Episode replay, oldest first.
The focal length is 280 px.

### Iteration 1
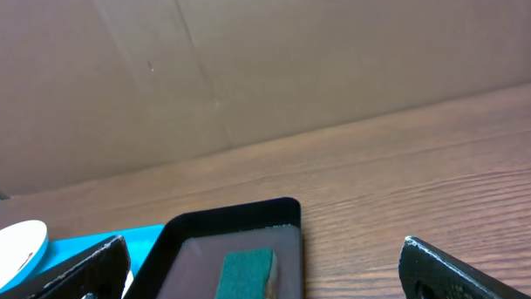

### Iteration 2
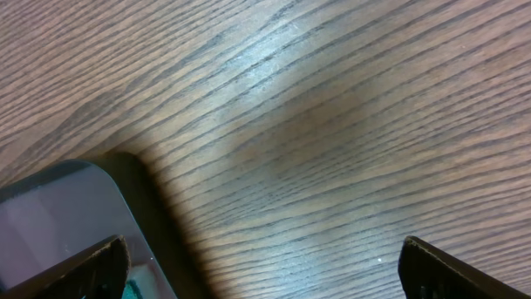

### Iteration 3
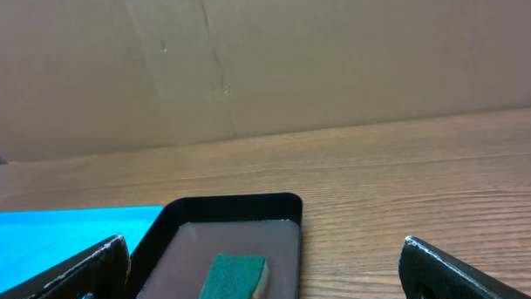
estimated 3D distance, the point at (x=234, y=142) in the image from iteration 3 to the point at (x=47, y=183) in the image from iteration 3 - 42.1cm
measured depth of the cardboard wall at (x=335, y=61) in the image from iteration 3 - 55.0cm
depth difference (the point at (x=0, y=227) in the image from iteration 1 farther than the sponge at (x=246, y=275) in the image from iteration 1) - 34.2cm
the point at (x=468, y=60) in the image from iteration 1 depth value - 53.6cm
